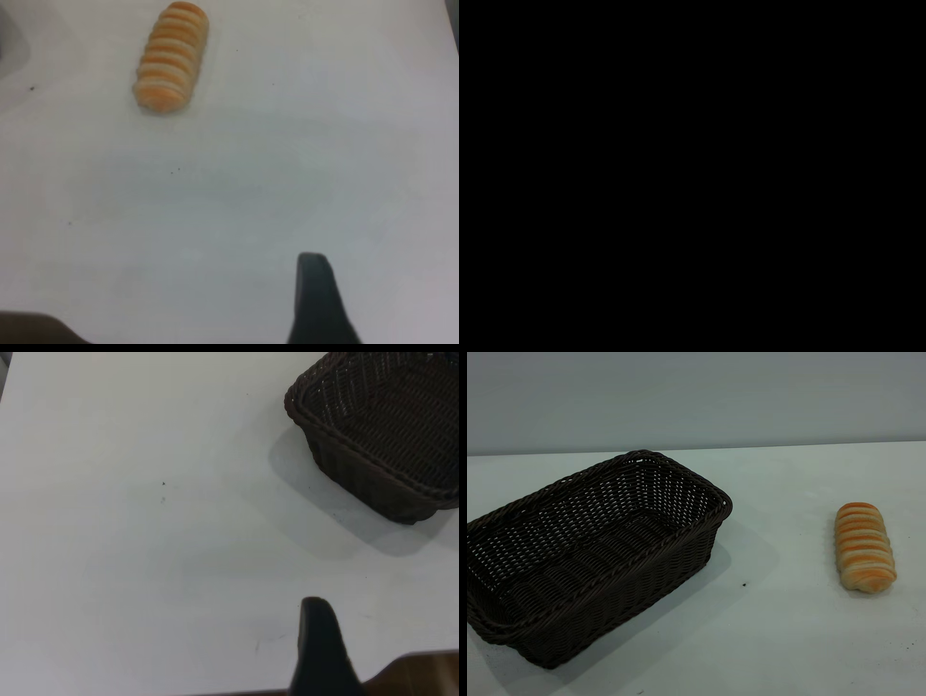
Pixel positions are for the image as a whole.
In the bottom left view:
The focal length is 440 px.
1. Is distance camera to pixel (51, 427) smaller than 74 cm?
Yes.
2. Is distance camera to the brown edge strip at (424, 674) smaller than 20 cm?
No.
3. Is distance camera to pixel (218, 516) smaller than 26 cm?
No.
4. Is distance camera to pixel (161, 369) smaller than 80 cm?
Yes.
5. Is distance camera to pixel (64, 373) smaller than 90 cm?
Yes.
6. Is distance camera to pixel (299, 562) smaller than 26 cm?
No.
